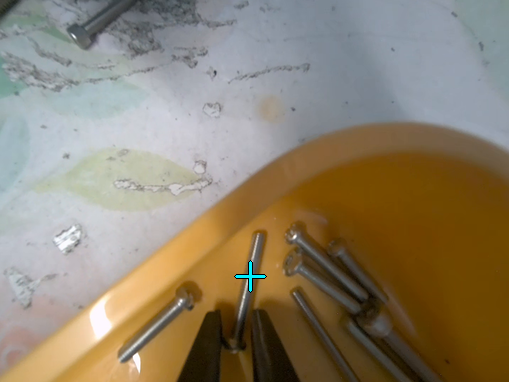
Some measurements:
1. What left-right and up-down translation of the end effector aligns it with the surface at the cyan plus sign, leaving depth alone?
Adjust 0.007 meters right and 0.013 meters up.
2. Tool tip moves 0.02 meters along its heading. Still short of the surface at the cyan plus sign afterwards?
No
